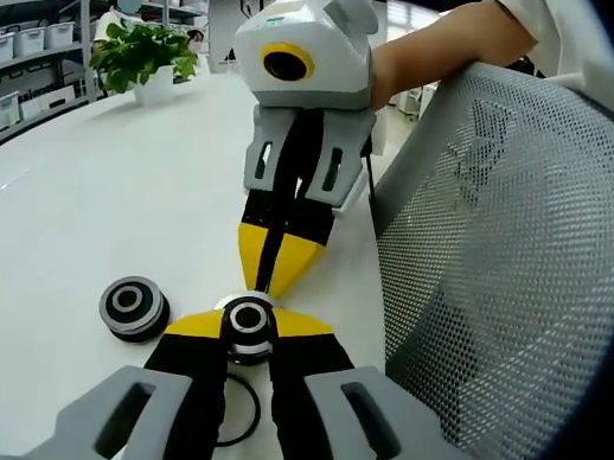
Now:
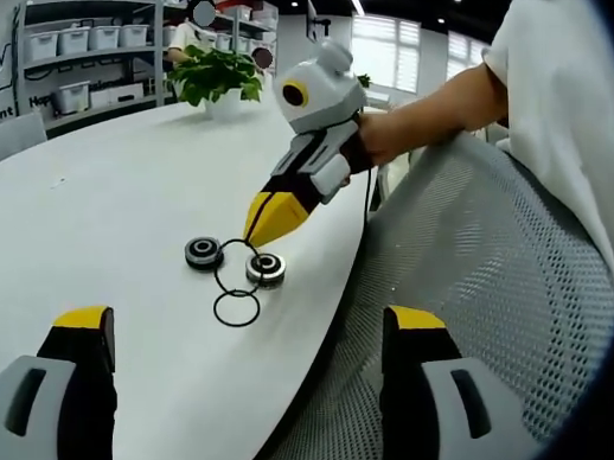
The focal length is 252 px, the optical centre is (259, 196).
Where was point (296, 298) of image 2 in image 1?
hidden
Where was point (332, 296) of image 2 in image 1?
[371, 341]
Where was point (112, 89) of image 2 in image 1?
[42, 96]
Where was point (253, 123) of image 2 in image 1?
[190, 103]
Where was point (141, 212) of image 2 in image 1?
[47, 241]
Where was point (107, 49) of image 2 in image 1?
[33, 53]
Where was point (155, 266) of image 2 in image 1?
[67, 337]
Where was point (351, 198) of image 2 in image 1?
hidden
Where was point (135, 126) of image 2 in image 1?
[59, 128]
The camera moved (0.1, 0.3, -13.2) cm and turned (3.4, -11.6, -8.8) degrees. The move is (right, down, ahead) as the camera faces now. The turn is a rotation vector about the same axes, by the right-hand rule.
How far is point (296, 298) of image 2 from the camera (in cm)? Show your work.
In image 1: hidden, so can't triangulate
Depth ≈ 23.4 cm
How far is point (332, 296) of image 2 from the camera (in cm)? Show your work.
In image 1: (371, 341)
Lens distortion: too large to triangulate
Depth ≈ 23.4 cm
